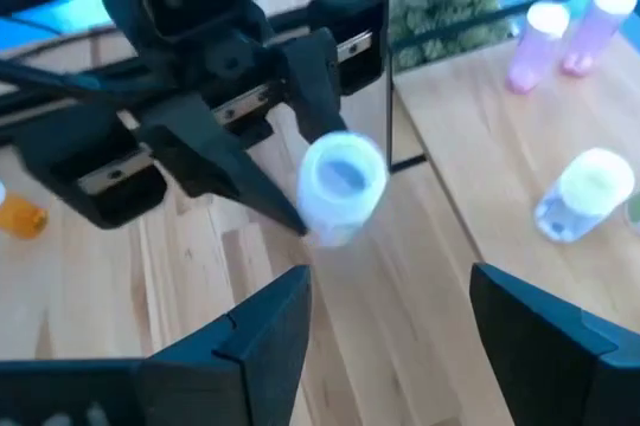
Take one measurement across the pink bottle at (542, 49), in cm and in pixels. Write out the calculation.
Real size ≈ 2.6 cm
Edge pixels: (520, 42), (556, 54)
Size in pixels = √((556 - 520)² + (54 - 42)²) = 38 px
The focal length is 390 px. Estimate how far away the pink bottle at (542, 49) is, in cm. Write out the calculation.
Depth = focal length × real size / size in pixels = 390 × 2.6 / 38 = 26.7 cm
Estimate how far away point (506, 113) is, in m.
0.291
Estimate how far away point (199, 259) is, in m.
0.413
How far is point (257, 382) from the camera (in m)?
0.064
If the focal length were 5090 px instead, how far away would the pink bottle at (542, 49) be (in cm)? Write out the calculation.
Depth = focal length × real size / size in pixels = 5090 × 2.6 / 38 = 348.3 cm
